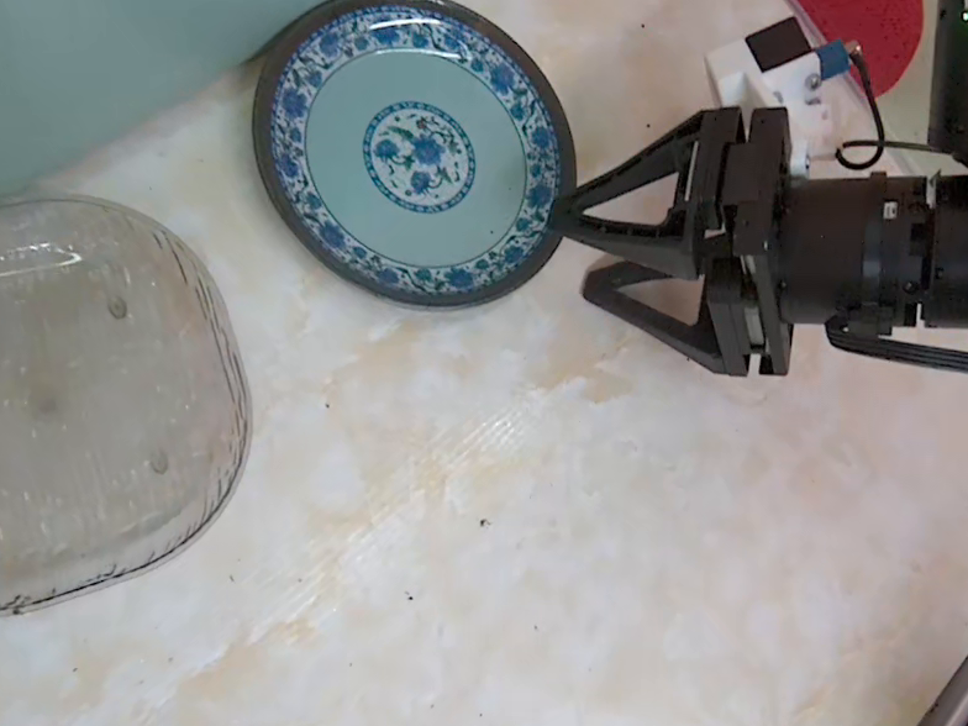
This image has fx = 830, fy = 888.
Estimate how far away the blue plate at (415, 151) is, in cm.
40.8
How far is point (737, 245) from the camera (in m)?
0.312
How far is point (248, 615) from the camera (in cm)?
33.6
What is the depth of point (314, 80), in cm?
38.6
